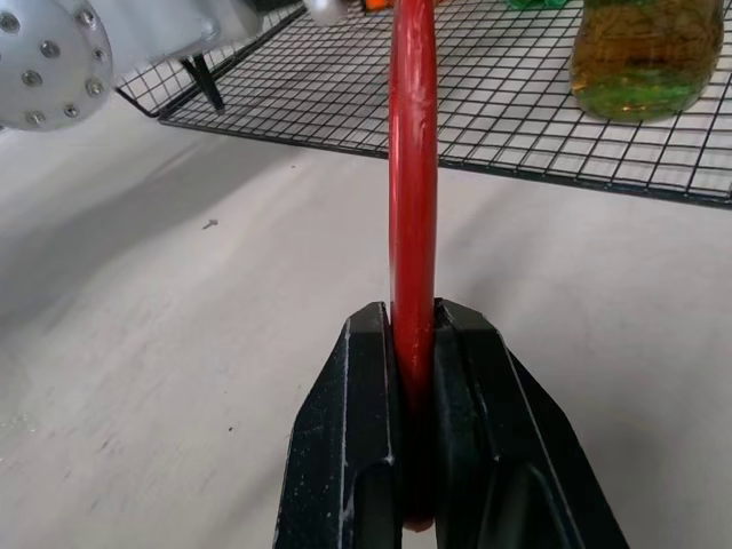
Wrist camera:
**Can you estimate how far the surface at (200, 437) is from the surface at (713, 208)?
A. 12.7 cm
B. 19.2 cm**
B

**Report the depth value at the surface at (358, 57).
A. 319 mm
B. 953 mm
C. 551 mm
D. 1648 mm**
A

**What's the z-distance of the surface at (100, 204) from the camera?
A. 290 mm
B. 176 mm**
A

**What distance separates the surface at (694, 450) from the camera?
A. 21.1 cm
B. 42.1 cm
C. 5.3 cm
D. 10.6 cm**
D

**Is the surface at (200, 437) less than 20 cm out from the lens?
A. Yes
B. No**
A

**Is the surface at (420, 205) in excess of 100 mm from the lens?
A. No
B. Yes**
A

